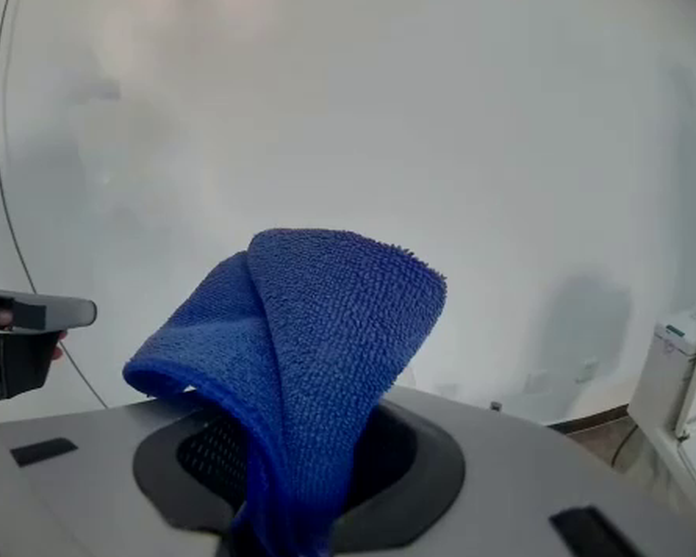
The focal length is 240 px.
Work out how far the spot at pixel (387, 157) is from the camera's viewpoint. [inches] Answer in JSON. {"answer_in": 28.9}
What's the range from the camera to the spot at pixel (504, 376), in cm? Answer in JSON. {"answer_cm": 87.1}
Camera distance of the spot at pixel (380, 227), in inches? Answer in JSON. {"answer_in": 31.6}
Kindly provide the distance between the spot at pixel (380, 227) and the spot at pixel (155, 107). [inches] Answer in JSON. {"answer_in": 38.1}
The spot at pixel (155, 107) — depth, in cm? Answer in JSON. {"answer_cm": 57.0}
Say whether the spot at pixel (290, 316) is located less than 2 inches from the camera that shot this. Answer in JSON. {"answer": false}
